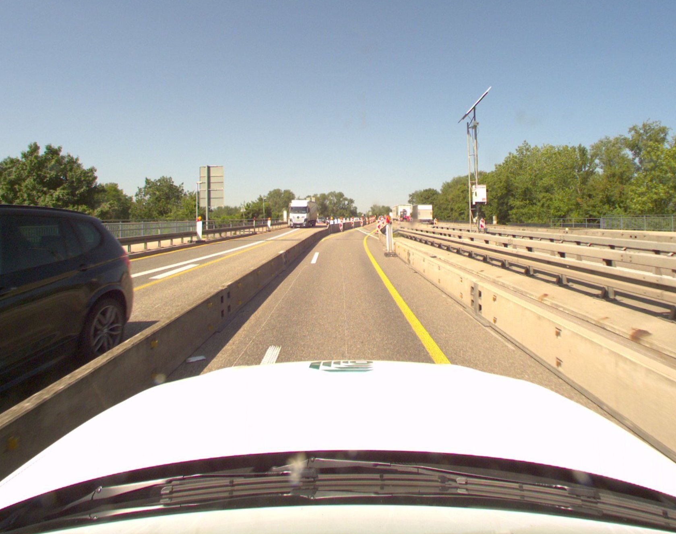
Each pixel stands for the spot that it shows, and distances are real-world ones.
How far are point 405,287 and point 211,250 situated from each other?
1218 cm

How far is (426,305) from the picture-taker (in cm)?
677

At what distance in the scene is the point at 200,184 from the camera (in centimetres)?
3708

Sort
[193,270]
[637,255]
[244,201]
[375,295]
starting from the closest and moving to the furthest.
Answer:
[375,295], [637,255], [193,270], [244,201]

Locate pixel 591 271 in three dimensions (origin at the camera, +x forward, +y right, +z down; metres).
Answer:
(6.60, 4.23, 0.06)

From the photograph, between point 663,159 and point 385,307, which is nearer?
point 385,307

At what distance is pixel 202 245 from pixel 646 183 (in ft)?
120

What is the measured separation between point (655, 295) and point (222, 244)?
65.0 feet

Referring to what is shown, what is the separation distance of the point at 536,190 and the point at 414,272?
53.6 meters

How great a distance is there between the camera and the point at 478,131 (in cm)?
1629

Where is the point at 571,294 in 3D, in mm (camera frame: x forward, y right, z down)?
(6979, 4082, 454)

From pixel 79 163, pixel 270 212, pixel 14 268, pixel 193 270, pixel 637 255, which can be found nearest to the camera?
pixel 14 268

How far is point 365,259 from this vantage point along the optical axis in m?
13.9

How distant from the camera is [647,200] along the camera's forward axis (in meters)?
32.3

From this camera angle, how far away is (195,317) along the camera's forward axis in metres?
4.60

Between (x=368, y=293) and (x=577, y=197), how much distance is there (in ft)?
143

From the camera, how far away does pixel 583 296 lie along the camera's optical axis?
6.82 m

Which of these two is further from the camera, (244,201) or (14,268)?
(244,201)

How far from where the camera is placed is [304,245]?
17535 millimetres

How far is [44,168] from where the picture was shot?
24.4m

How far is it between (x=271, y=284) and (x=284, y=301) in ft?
5.47

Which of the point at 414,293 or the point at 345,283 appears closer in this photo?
the point at 414,293

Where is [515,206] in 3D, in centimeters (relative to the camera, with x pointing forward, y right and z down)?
(5763, 2652, -892)
